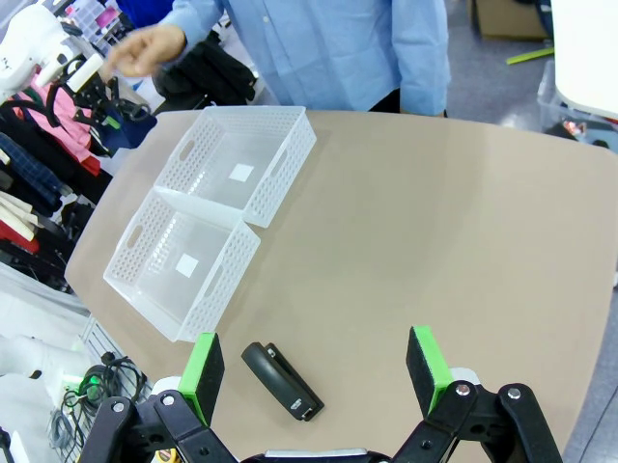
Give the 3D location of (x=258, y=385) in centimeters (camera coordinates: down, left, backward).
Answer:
(20.6, 7.1, -45.7)

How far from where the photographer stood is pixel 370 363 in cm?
40.6

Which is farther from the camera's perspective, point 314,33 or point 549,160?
point 314,33

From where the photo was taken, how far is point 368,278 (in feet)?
1.502

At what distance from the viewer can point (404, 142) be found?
1.732 ft

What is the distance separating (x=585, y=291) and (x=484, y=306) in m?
0.132

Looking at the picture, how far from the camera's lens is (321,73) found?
58.9cm

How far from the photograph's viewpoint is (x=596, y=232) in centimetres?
33.5

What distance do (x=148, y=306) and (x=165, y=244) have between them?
14.8 centimetres

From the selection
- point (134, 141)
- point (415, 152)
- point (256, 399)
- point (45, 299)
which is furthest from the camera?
point (45, 299)

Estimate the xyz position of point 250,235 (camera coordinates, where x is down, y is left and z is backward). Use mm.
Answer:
(-3, 92, -542)

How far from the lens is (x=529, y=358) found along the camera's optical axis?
32.1 cm

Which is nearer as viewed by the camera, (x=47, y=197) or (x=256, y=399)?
(x=256, y=399)

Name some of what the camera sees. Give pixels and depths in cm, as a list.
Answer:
- stapler [280,380]: 40.0 cm
- baskets [226,280]: 52.2 cm

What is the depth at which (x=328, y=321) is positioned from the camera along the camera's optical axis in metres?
0.455

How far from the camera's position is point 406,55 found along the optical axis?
492mm

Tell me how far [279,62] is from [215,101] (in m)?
1.823

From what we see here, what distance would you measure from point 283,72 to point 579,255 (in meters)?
0.579
